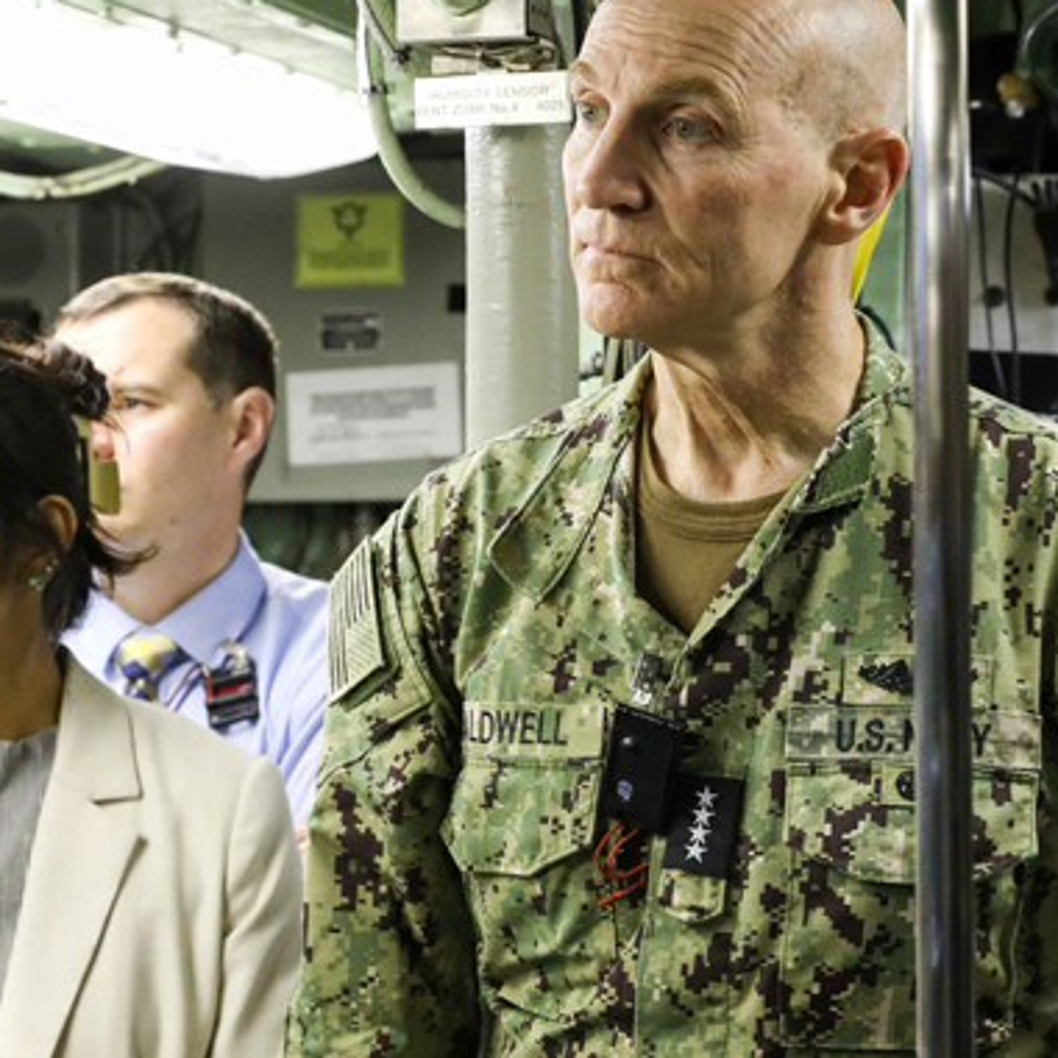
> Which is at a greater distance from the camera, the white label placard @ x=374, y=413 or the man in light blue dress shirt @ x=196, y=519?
The white label placard
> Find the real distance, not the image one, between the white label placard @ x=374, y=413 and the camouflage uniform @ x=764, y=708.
Approx. 1.88 m
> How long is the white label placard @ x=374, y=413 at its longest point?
Approx. 0.20 m
